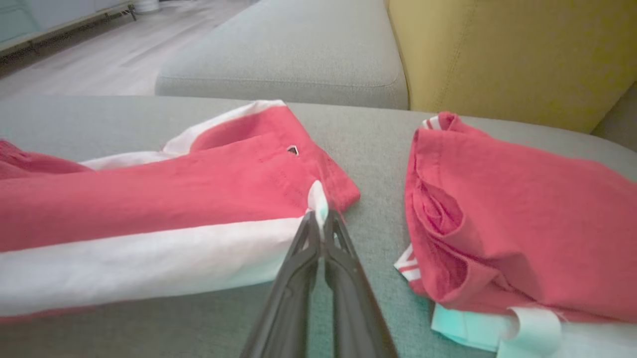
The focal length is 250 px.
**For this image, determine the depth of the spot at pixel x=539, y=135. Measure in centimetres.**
approx. 30.2 centimetres

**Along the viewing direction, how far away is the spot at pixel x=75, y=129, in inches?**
approx. 11.1 inches

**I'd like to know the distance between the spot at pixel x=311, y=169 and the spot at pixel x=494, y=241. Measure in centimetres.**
approx. 11.8 centimetres

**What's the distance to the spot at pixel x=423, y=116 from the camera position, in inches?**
approx. 12.3 inches

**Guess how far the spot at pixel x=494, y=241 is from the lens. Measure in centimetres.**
approx. 12.7 centimetres

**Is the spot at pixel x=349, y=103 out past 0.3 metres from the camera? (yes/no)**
yes

